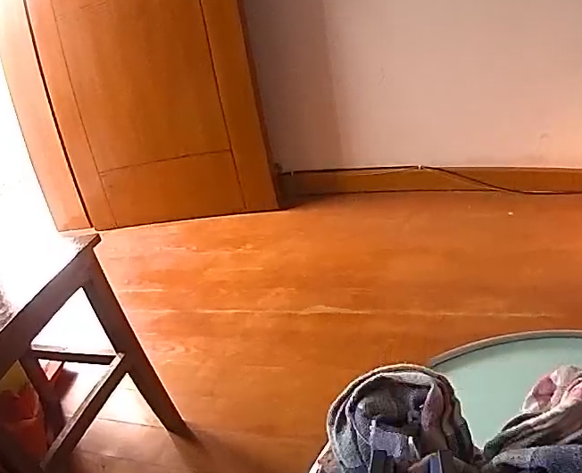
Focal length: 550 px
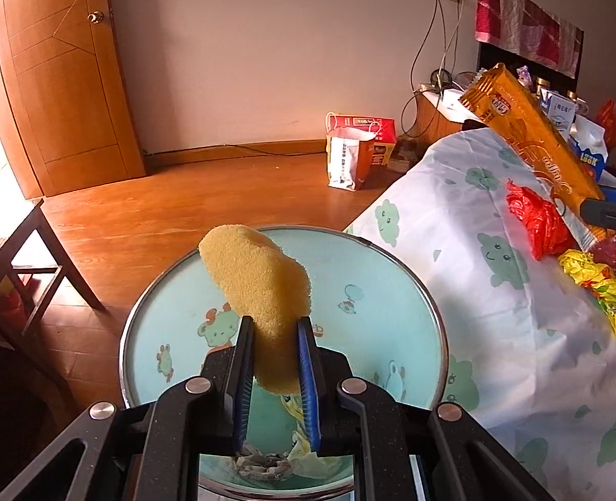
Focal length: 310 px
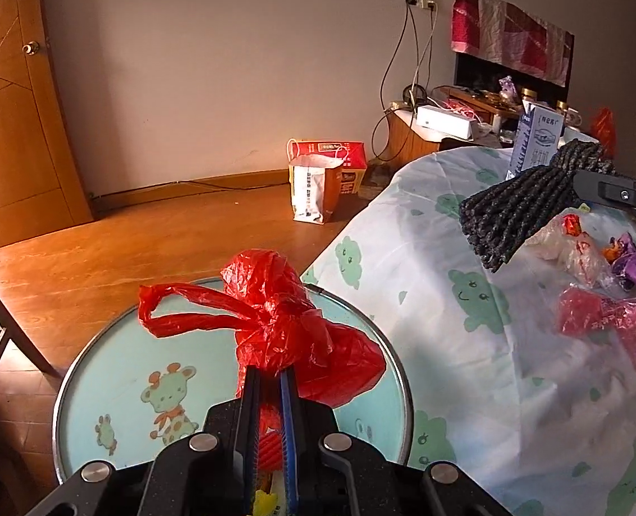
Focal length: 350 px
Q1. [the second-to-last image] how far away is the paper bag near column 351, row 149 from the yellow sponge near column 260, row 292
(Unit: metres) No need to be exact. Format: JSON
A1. {"result_m": 1.3}

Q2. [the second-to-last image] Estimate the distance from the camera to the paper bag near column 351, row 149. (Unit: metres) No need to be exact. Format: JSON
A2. {"result_m": 1.3}

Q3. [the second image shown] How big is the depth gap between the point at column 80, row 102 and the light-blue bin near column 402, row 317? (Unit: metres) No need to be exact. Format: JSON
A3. {"result_m": 1.0}

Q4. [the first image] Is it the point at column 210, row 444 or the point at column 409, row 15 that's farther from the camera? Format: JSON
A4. {"result": "point at column 409, row 15"}

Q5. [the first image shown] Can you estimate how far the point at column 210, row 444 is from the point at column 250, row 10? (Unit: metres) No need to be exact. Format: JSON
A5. {"result_m": 1.3}

